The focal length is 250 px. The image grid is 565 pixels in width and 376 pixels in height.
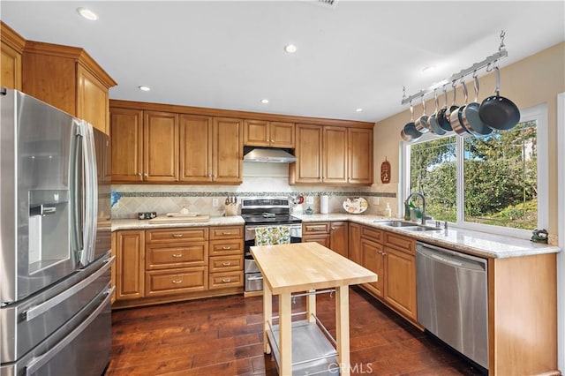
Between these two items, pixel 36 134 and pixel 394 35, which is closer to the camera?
pixel 36 134

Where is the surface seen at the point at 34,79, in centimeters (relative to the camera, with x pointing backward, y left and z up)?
(-178, 179, 78)

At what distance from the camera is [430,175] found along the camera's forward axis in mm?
3090

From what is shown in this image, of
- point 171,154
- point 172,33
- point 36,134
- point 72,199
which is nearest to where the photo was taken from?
point 36,134

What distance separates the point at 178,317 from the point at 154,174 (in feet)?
5.63

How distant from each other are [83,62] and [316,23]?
1.79m

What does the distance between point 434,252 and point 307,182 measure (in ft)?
6.52

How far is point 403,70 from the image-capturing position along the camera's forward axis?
2150 millimetres

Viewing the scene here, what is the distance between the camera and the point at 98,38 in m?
1.70

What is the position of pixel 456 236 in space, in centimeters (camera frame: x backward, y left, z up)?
(-212, -150, -42)

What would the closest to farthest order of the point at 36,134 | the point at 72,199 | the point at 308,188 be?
1. the point at 36,134
2. the point at 72,199
3. the point at 308,188

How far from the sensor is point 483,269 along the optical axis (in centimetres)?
169

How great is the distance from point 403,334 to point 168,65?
3159 mm

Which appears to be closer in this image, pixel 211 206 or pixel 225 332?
pixel 225 332

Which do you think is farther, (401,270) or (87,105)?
(401,270)

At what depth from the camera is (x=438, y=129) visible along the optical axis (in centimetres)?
213

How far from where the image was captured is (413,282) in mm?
2322

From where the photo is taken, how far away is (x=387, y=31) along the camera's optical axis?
1.61 metres

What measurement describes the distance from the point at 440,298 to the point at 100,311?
100 inches

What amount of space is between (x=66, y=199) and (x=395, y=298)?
2856 mm

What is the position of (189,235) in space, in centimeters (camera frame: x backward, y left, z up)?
(-293, 110, -56)

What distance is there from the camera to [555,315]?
5.72 feet

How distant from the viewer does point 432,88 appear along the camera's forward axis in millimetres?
2010
